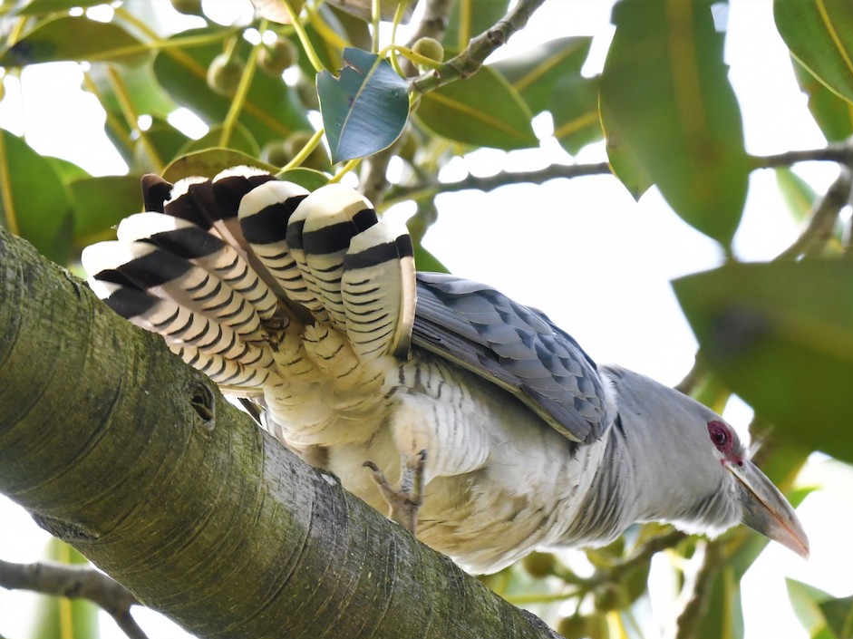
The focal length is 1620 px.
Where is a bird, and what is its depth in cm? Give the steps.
Position in the image: (420, 379)
Edges: (121, 227), (806, 553)
Apparent span = √((806 − 121)² + (553 − 227)²) = 759 px
Actual span ≈ 46.6 cm
Depth = focal length × actual span ÷ apparent span = 1620 × 46.6 ÷ 759 = 99.5 cm
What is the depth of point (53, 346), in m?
0.66
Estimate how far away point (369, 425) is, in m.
1.00
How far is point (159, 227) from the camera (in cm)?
84.4
